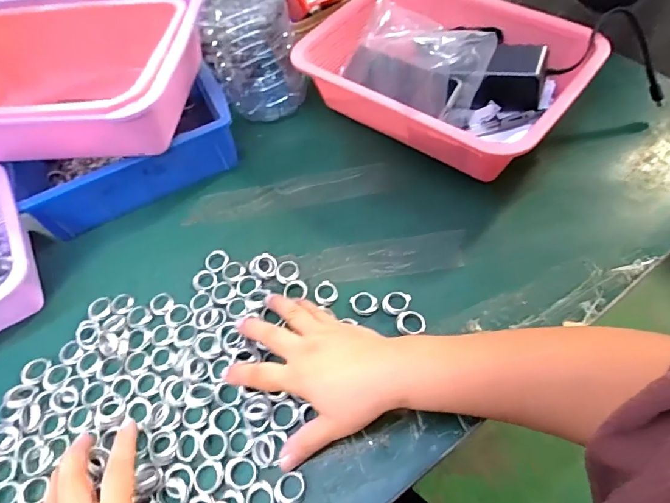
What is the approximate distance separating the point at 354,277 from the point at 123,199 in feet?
0.898

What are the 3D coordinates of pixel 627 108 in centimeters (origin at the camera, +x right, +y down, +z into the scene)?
(34.2, -16.7, 50.4)

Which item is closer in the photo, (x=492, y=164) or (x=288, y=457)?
(x=288, y=457)

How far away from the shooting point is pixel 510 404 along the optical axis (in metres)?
0.300

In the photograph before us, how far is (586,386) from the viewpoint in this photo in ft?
0.920

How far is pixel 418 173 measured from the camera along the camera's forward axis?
487mm

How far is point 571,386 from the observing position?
0.285 meters

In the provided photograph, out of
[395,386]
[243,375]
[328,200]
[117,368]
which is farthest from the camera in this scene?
[328,200]

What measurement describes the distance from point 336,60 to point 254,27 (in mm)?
120

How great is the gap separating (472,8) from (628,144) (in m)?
0.248

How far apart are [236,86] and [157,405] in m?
0.412

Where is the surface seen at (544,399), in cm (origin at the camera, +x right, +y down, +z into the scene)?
(14.1, 9.9, 29.3)

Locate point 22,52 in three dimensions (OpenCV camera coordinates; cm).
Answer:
(-35.2, -22.5, 50.8)

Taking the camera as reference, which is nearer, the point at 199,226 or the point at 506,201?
the point at 506,201

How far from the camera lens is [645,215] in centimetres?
42.6

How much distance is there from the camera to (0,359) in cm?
43.8

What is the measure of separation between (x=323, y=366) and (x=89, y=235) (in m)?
0.343

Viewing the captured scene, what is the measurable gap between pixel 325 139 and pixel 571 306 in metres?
0.333

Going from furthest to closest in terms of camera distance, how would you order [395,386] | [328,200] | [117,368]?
[328,200], [117,368], [395,386]

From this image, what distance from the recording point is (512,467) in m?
0.933

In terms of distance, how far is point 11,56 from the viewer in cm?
50.5

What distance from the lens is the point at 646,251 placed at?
1.344 feet

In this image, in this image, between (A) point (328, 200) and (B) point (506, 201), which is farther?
(A) point (328, 200)
